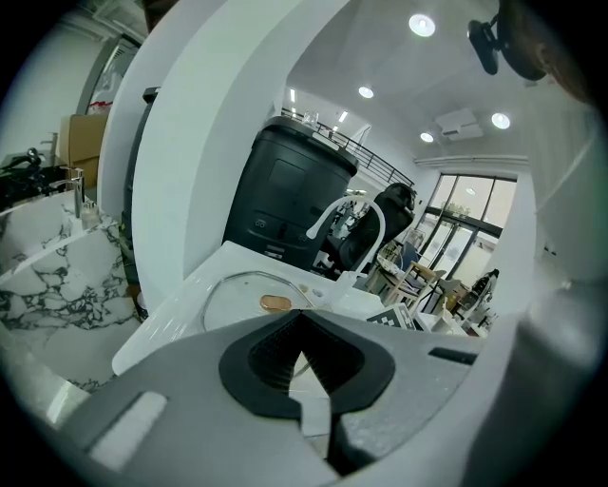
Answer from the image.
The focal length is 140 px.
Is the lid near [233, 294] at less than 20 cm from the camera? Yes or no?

no

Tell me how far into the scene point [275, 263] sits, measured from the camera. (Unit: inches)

20.4 in

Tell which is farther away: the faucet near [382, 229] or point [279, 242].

point [279, 242]

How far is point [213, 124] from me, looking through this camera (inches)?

8.1 in

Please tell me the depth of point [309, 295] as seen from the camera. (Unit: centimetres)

47.9 cm

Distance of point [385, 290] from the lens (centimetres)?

132.4 cm

